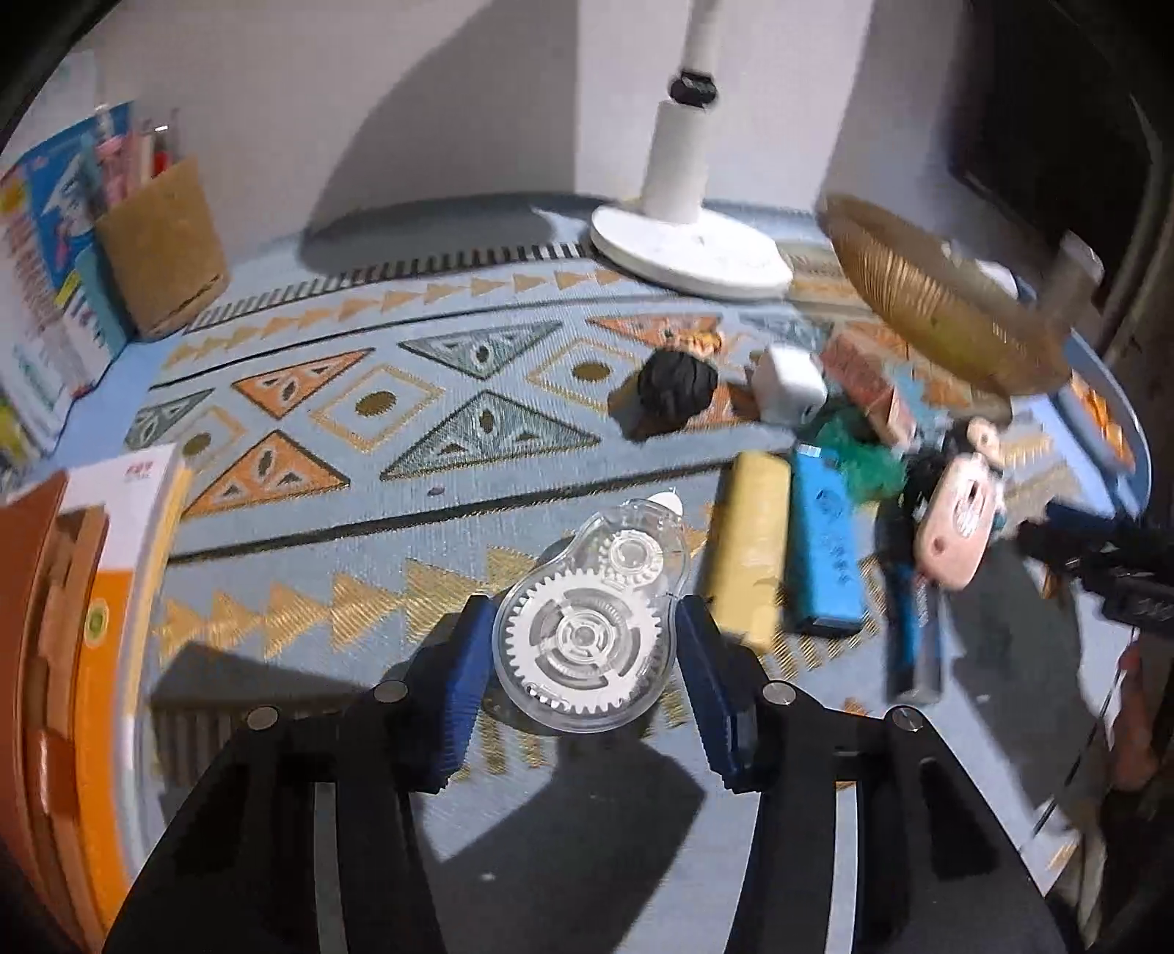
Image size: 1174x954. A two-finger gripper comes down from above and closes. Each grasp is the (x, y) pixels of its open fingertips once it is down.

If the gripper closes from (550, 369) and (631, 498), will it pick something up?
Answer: No

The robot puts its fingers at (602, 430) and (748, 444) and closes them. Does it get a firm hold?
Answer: No

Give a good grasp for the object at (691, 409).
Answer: [[599, 415], [728, 383]]

